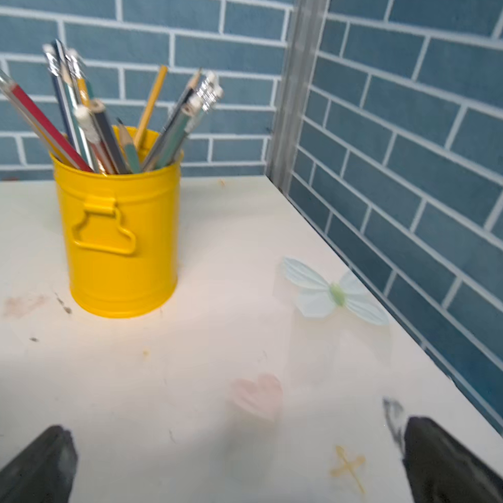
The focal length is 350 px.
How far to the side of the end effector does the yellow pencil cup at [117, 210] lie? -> Maybe 8 cm to the left.
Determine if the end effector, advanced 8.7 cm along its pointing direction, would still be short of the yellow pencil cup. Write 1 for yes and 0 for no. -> 1
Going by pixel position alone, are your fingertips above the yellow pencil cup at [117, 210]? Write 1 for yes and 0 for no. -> 0.
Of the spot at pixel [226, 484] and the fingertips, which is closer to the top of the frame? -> The fingertips are closer to the top edge than the spot at pixel [226, 484].
